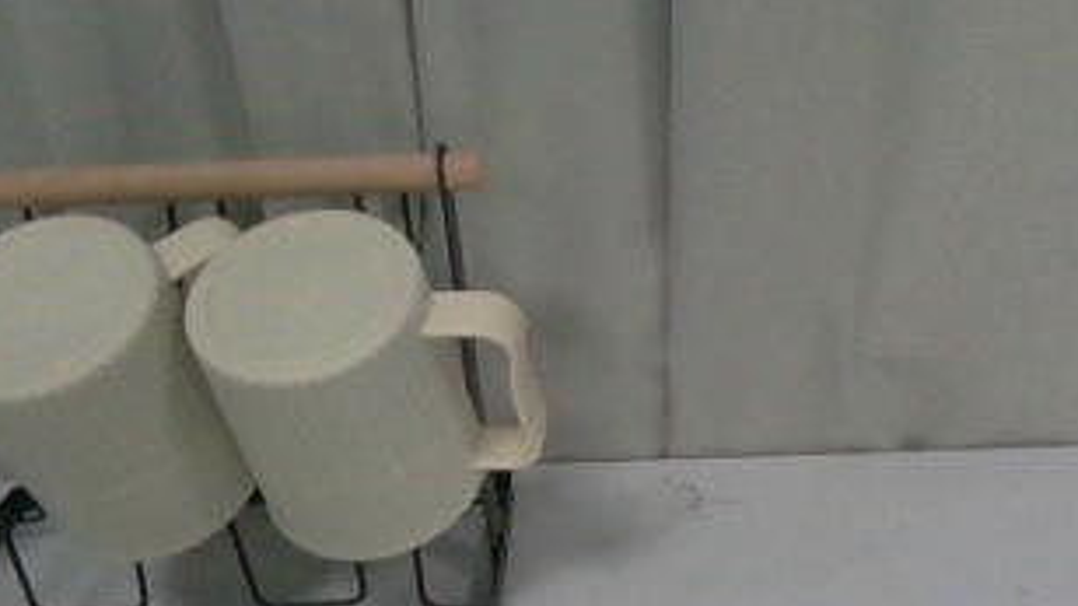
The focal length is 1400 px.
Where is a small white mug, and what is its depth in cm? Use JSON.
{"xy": [50, 331], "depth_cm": 42.8}
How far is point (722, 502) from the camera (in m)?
0.622
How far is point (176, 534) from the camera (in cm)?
48.3
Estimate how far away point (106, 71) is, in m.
0.518
